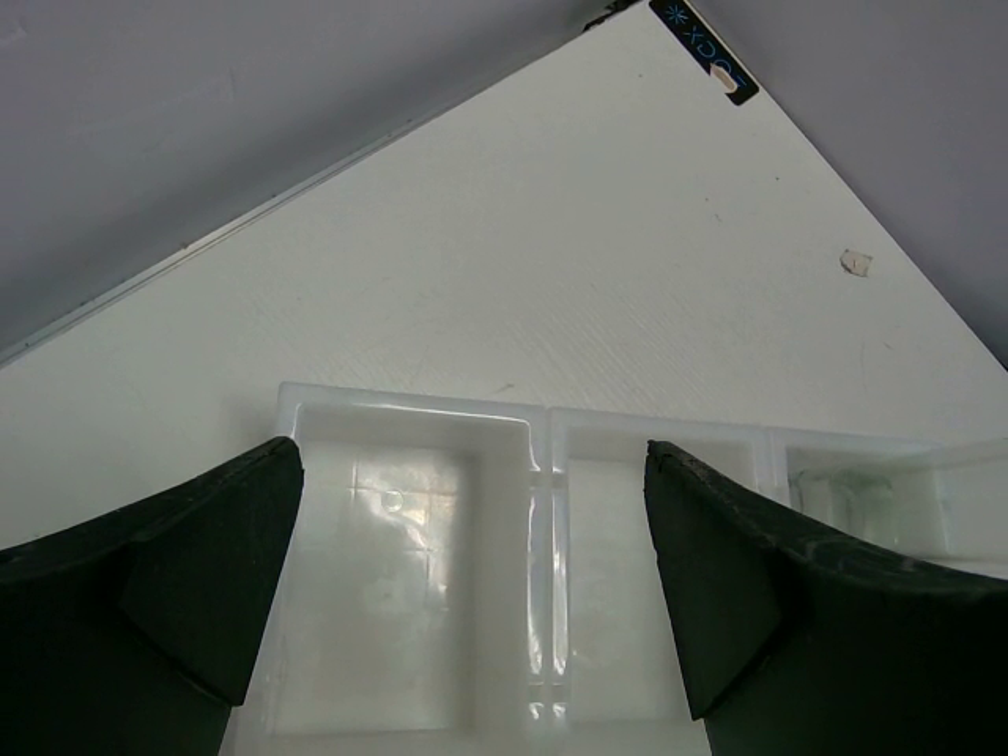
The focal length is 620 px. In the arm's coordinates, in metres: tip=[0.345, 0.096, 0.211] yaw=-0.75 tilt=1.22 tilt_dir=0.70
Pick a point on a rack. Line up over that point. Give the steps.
Rack: at (544, 429)
Going straight down, the gripper lands at: (367, 525)
Offset right in the picture ≈ 0.068 m
Offset up in the picture ≈ 0.039 m
Picture right, in the arm's axes = (cos(yaw), sin(yaw)) = (cos(-0.75), sin(-0.75)) = (0.732, -0.682)
Picture up, in the arm's axes = (-sin(yaw), cos(yaw)) = (0.682, 0.732)
Move = offset right × picture right + offset up × picture up = 0.068 × (0.732, -0.682) + 0.039 × (0.682, 0.732) = (0.076, -0.018) m
Goal = tip + move = (0.345, 0.096) + (0.076, -0.018) = (0.421, 0.078) m
Distance to move = √(0.076² + (-0.018)²) = 0.078 m
Lined up to begin with (within 0.02 m)? 0.078 ≥ 0.02, so no
